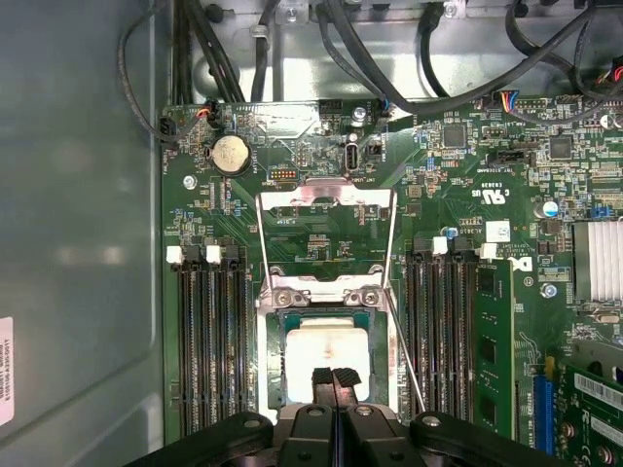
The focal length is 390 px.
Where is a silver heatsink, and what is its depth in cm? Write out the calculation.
Pixel: (598, 240)
Opposite edges: (598, 222), (598, 301)
Size in the image = 301 - 222 = 79 px
Actual size ≈ 4.1 cm
Depth = focal length · actual size / size in the image = 390 · 4.1 / 79 = 20.2 cm
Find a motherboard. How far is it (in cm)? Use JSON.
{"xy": [321, 218], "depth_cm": 21.2}
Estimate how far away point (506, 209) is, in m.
0.210
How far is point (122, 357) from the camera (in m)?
0.174
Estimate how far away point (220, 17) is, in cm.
23.1
